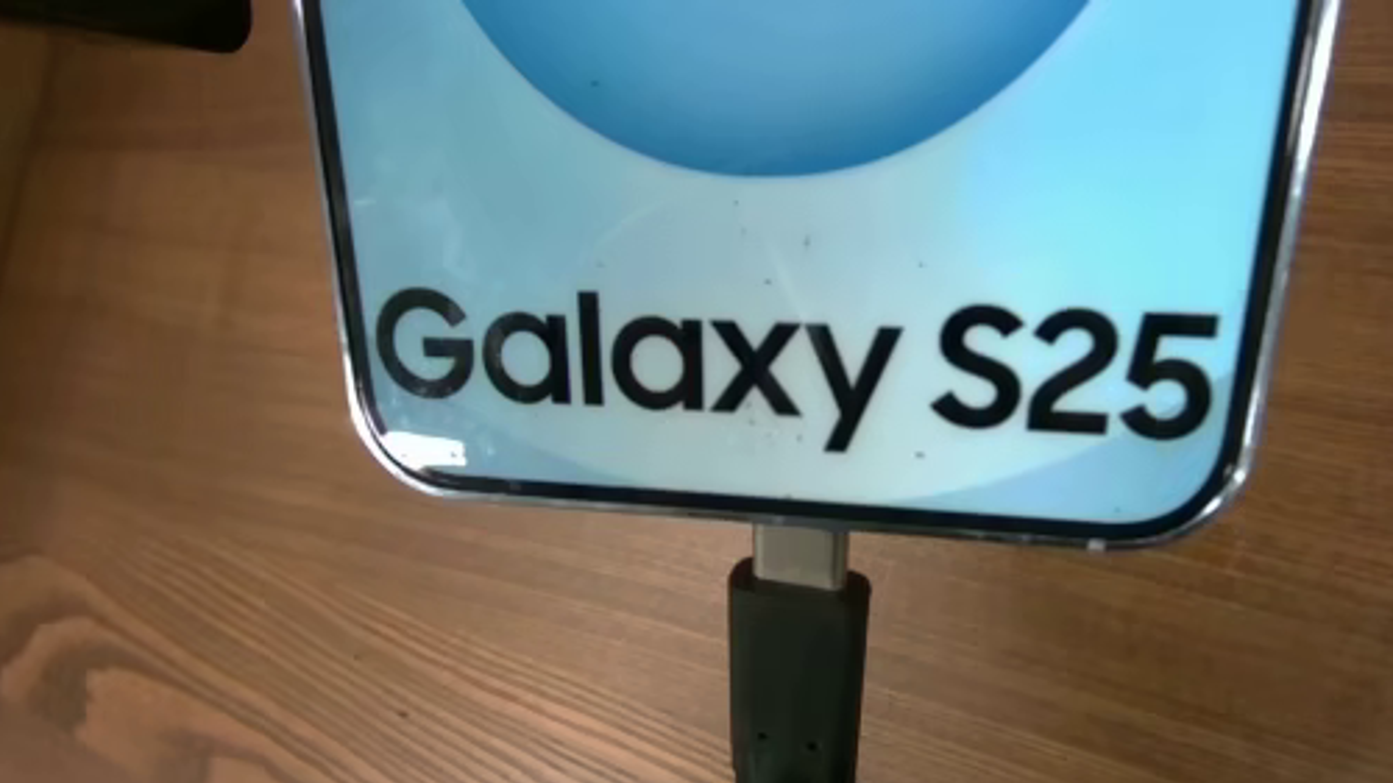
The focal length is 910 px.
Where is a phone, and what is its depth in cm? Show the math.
Pixel: (820, 263)
Edges: (338, 273), (1285, 273)
Size in the image = 1285 - 338 = 947 px
Actual size ≈ 6.8 cm
Distance = focal length · actual size / size in the image = 910 · 6.8 / 947 = 6.5 cm
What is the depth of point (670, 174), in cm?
6.4
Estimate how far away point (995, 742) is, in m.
0.34
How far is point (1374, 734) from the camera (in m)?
0.29
